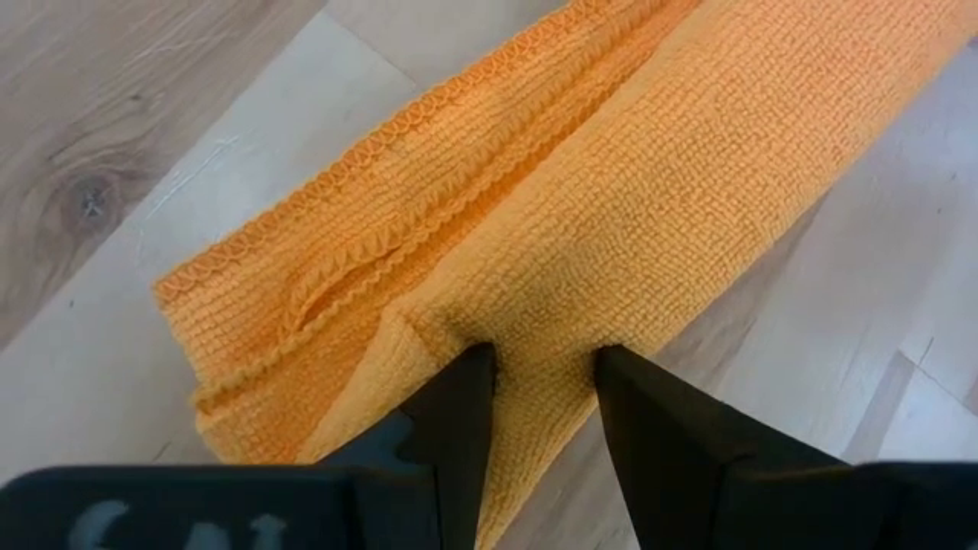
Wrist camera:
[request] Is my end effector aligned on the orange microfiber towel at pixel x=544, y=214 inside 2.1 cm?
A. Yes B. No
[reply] B. No
